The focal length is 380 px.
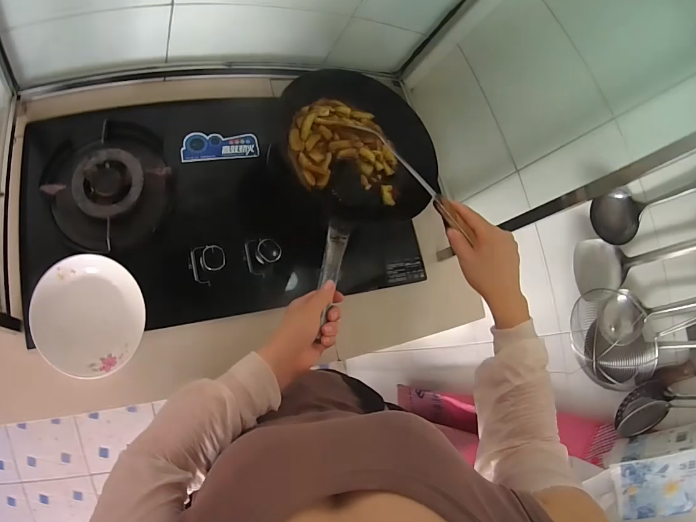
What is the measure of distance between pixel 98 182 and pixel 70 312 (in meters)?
0.21

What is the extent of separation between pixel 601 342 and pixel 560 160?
34.8 cm

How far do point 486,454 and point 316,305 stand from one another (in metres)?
0.28

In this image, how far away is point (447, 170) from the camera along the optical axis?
2.795 ft

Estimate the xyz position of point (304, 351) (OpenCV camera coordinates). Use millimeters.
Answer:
(-52, 110, 456)

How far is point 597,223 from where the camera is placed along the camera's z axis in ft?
1.75

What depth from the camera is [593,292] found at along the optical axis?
0.54 m

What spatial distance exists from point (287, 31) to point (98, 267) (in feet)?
1.78

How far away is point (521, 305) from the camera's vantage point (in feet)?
1.38

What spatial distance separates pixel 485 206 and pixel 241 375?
62.1 cm

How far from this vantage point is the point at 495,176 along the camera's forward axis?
2.507ft

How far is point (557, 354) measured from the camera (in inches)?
26.39

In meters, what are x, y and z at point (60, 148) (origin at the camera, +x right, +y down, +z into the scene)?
(-0.472, -0.207, 0.493)

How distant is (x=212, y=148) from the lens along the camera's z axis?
0.64 metres

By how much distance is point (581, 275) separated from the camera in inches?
21.85

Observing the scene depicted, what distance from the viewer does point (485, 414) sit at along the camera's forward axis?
1.424 feet

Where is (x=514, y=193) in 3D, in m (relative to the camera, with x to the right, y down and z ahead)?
(0.346, -0.143, 0.733)
